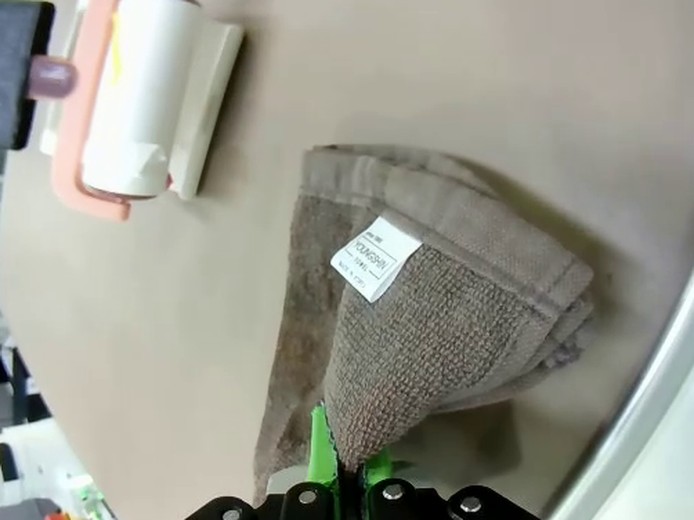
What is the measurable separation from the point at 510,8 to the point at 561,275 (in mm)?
117

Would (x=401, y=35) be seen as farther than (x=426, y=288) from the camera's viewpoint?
Yes

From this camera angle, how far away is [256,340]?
26.9 cm

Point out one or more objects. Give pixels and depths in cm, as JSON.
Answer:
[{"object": "lint roller", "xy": [144, 98], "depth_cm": 22.6}, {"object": "folded brown towel", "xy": [441, 310], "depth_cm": 13.2}]

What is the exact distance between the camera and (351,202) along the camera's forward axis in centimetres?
19.4

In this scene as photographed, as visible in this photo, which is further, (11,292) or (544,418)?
(11,292)

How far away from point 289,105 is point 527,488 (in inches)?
8.26

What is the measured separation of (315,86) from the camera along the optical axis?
241 millimetres

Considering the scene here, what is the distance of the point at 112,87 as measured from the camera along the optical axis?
0.222 metres

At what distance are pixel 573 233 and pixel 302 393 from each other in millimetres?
131

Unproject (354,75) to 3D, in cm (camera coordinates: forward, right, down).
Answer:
(22.7, 0.4, -8.6)

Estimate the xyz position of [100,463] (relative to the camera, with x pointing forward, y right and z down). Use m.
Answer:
(0.414, -0.233, 0.191)

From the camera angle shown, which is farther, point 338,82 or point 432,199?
point 338,82

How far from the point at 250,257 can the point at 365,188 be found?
0.105 metres

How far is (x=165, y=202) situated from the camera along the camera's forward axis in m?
0.323

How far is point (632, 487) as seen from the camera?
148mm

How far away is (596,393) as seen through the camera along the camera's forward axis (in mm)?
161

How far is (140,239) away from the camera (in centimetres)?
34.5
